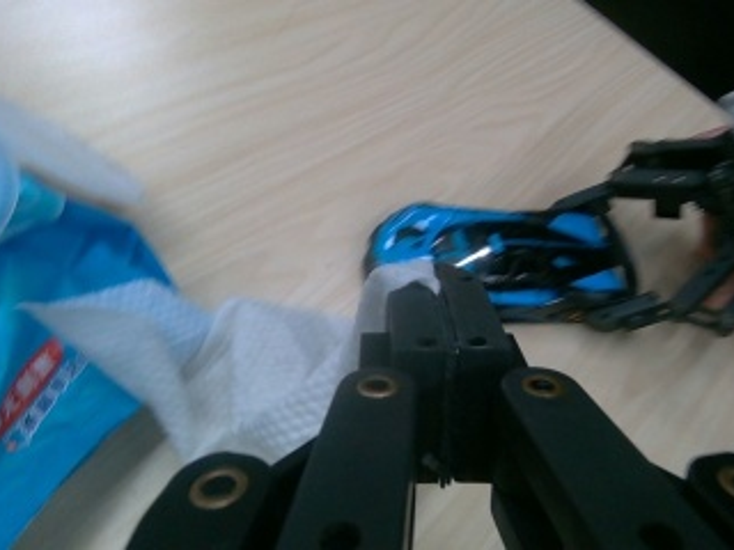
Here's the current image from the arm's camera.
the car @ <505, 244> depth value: 26.6 cm
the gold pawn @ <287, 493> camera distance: can't see any gold pawn
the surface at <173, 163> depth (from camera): 27.9 cm
